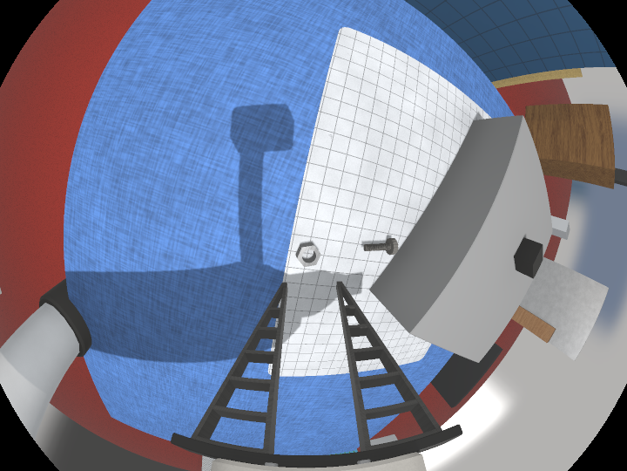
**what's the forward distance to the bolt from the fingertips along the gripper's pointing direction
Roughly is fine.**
16 mm

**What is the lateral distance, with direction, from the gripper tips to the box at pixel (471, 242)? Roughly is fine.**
right 111 mm

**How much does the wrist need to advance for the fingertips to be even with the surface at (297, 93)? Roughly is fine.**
31 mm

